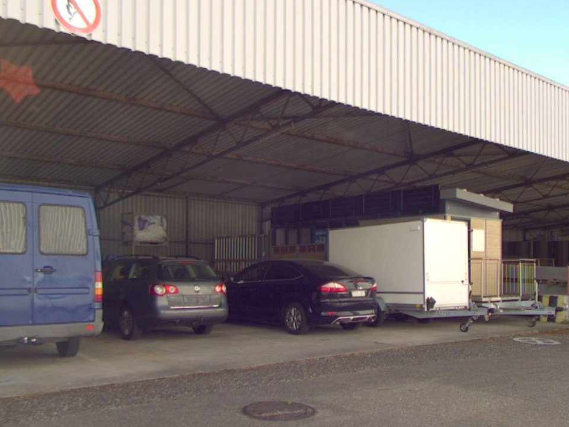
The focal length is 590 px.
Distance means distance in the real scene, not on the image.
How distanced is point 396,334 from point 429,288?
4.78ft

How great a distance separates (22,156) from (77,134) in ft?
9.43

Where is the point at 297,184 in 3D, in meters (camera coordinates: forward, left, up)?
(23.83, -0.51, 1.09)

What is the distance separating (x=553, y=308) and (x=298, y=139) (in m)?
8.27

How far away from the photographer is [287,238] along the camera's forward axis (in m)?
19.5

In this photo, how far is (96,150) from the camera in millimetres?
17584

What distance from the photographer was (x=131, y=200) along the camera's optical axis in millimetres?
22484

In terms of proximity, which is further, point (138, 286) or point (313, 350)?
point (138, 286)

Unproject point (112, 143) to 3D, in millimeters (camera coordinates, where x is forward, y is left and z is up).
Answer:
(17094, 4928, 1917)

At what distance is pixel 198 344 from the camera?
32.5ft

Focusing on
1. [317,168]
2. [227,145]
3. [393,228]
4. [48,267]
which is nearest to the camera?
[48,267]

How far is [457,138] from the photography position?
61.1 ft

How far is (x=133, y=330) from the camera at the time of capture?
1031 centimetres

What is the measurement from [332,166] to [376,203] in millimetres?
5016

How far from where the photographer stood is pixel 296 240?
20792 millimetres

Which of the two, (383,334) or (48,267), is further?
(383,334)

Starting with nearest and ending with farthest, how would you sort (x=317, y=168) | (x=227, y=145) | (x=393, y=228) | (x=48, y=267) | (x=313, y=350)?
(x=48, y=267) → (x=313, y=350) → (x=393, y=228) → (x=227, y=145) → (x=317, y=168)

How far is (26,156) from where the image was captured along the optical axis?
57.0 ft

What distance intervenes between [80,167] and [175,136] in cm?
458

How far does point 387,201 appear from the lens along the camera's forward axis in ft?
53.0

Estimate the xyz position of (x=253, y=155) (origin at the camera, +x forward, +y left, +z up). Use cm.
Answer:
(1901, 98, 177)

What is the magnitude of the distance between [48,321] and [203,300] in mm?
3449

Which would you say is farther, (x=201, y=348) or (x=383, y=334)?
(x=383, y=334)
